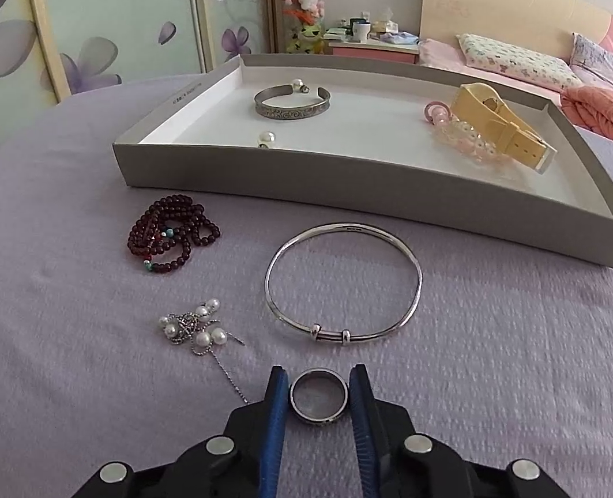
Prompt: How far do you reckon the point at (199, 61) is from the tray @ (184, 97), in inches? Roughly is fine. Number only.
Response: 51

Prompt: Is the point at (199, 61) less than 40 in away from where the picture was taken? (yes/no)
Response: no

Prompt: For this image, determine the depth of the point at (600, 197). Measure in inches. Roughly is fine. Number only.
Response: 7

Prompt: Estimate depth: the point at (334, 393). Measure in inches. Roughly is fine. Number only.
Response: 5

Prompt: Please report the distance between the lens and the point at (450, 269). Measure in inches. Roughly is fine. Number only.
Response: 6

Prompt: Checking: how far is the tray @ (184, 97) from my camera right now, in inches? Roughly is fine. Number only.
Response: 11

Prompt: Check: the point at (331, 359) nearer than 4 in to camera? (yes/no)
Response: no

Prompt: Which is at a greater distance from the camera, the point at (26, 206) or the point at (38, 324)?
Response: point at (26, 206)

